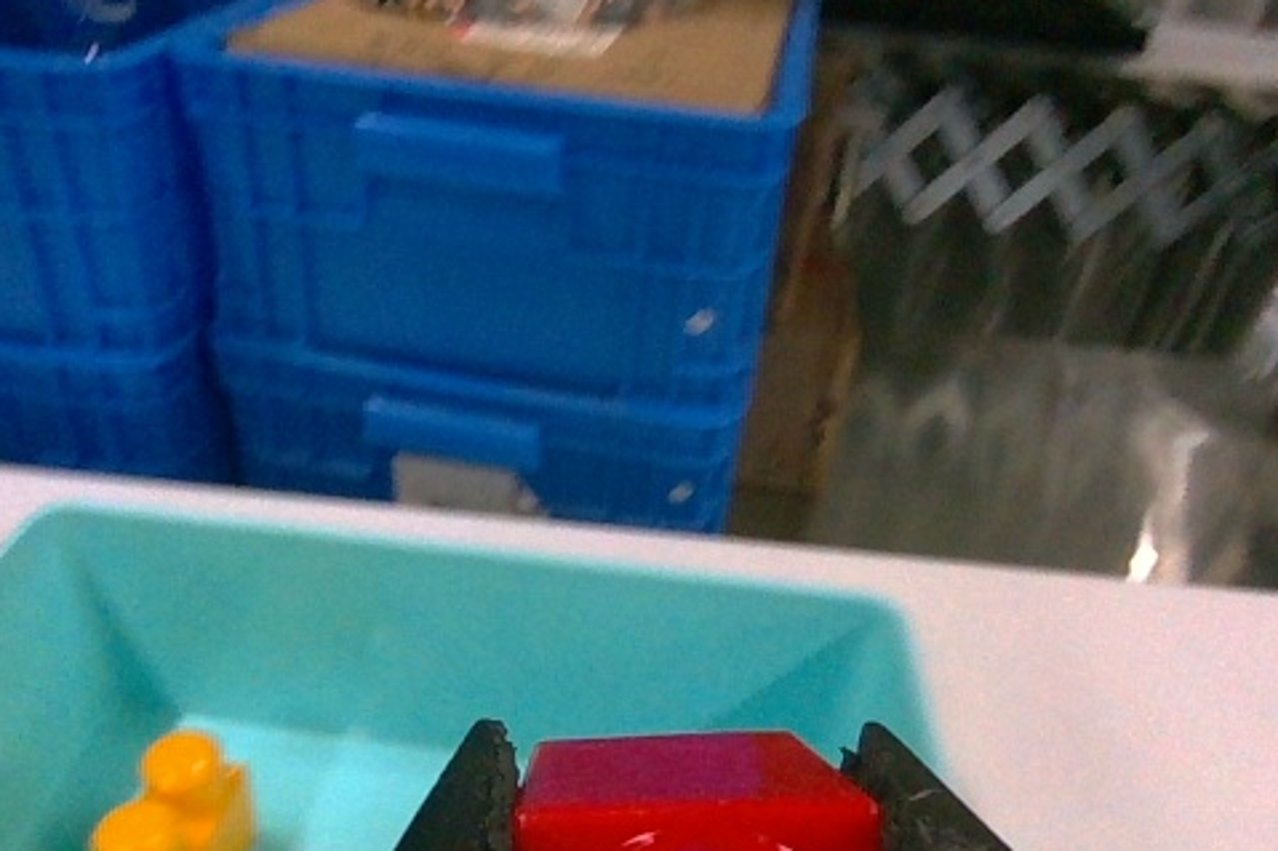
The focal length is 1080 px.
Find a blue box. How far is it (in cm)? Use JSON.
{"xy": [516, 236], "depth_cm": 55.3}
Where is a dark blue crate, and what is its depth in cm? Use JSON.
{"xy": [326, 422], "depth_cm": 64.3}
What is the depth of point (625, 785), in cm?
9.0
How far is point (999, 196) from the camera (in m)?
1.370
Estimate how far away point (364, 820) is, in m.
0.401
